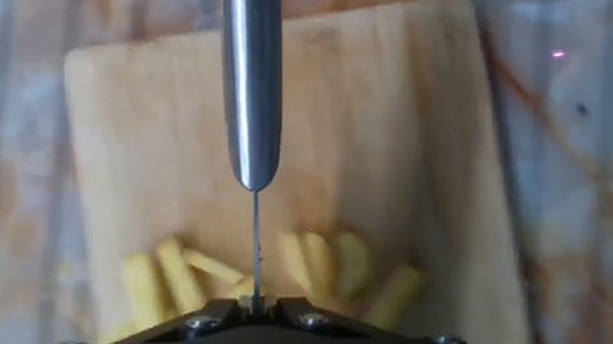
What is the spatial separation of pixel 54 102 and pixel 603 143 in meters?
0.240

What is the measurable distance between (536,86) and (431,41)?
52 millimetres

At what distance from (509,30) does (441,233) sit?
0.306ft

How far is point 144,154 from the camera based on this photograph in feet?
0.815

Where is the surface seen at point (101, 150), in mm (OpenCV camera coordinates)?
(-88, -9, 248)

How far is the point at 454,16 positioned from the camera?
253 millimetres

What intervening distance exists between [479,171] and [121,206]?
153mm

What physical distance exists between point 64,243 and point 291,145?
0.356ft

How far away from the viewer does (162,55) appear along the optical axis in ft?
0.808

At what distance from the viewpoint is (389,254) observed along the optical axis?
256 mm

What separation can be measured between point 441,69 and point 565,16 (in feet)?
0.197

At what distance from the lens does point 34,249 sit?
0.838ft

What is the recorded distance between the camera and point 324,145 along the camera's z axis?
0.253 m

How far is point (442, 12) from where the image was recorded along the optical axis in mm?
252

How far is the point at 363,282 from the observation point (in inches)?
9.96

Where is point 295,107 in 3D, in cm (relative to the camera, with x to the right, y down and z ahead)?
(-0.5, -2.8, 25.2)

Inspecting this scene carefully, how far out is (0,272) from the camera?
0.256 m

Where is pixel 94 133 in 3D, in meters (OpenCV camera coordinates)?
(-0.091, -0.016, 0.248)
